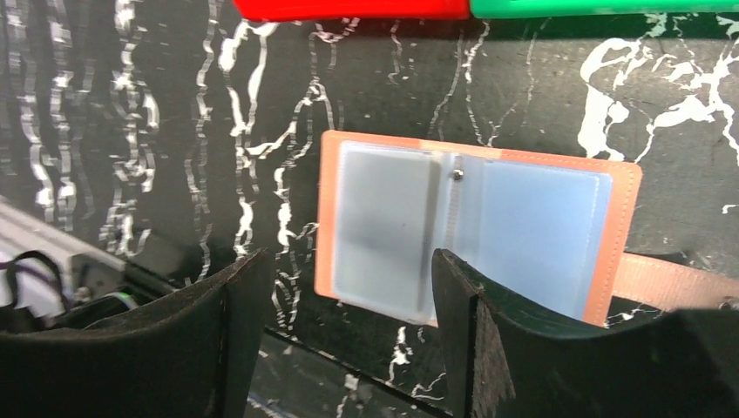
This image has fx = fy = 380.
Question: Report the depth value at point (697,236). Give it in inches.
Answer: 6 in

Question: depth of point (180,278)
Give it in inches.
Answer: 12 in

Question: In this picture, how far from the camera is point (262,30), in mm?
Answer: 232 mm

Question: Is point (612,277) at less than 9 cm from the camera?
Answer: no

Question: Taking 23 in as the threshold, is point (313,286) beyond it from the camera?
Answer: no

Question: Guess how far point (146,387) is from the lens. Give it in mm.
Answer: 64 mm

